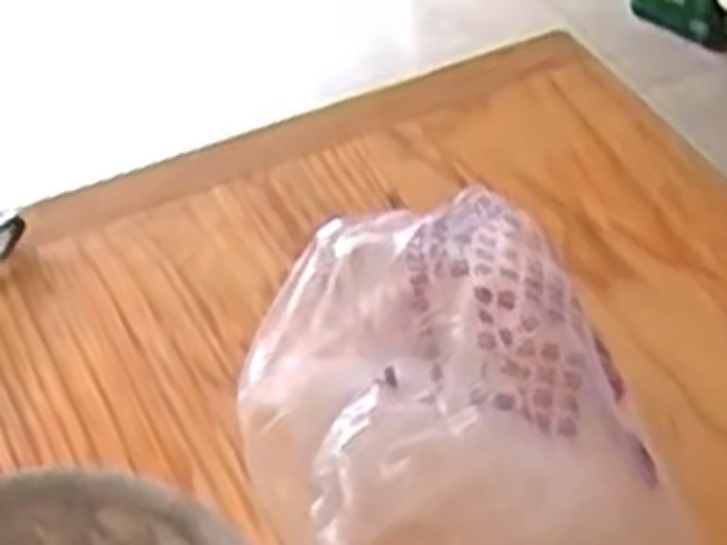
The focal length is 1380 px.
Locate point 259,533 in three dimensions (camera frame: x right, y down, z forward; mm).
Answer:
(-56, 142, 754)

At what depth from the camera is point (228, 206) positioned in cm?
110.4

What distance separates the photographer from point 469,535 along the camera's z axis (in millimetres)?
681

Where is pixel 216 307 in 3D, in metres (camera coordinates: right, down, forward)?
(-0.099, 0.024, 0.938)

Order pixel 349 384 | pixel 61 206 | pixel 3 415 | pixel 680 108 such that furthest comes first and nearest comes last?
pixel 680 108 → pixel 61 206 → pixel 3 415 → pixel 349 384

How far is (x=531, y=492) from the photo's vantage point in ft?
2.241

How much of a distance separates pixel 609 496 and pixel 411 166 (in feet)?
1.297

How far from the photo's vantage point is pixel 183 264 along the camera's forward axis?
0.998 m

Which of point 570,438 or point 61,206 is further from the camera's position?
point 61,206

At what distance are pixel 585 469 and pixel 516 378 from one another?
0.059 meters

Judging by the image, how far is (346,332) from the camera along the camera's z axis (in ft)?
2.599

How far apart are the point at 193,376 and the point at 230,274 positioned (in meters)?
0.094

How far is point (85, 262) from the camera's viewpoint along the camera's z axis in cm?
110.1

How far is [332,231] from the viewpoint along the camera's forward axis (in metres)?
0.785

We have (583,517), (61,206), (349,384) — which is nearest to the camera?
(583,517)

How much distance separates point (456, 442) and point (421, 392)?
0.046 m

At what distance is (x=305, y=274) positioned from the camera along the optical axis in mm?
778

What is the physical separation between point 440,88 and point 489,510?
0.512 m

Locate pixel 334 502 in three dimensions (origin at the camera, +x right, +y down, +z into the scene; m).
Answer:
(-0.015, 0.117, 0.703)

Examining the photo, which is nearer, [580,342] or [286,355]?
[580,342]

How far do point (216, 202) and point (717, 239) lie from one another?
42.5 centimetres

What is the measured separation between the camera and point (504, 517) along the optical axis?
0.681m

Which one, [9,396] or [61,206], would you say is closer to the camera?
[9,396]
